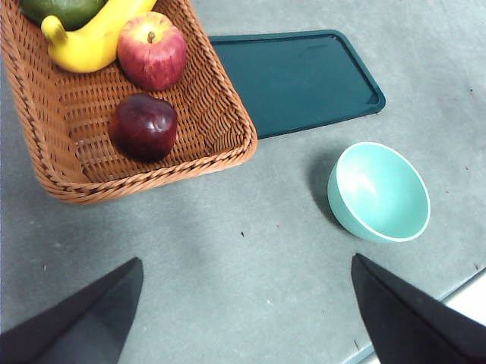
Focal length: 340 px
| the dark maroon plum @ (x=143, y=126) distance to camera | 307 mm |
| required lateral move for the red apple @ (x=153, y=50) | left |
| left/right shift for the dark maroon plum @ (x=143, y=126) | left: 95 mm |
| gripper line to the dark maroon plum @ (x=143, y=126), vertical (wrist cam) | up: 10 mm |
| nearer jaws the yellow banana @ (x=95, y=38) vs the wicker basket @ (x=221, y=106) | the wicker basket |
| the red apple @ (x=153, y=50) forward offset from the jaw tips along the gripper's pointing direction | 257 mm |
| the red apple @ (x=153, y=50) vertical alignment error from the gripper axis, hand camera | up: 73 mm |
